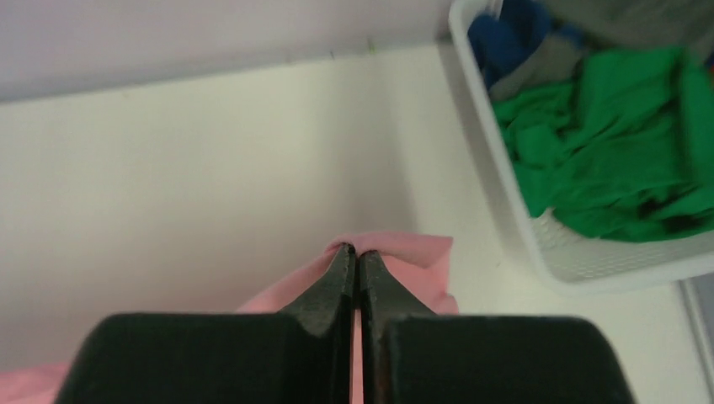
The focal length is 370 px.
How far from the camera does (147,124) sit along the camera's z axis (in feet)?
1.691

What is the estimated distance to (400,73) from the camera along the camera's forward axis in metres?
0.505

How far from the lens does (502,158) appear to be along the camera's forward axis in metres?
0.362

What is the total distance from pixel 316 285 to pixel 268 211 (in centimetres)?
39.4

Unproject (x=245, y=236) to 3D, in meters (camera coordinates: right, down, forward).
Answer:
(-0.149, 0.040, 0.472)

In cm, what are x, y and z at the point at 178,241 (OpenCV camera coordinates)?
(-23.9, 4.6, 47.7)

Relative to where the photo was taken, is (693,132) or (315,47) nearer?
(693,132)

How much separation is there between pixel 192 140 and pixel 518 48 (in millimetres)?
426

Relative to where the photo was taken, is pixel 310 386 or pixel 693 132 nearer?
pixel 310 386

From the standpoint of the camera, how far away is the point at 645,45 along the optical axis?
36.2cm

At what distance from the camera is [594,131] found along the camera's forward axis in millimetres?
342

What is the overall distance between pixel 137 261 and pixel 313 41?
1.233 ft

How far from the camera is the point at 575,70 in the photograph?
0.341 m

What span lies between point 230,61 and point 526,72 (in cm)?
39.0

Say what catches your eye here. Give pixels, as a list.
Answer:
- pink cloth [405,253]

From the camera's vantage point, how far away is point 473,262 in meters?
0.447

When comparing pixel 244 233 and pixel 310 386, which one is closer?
pixel 310 386

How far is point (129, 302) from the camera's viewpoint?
1.527ft
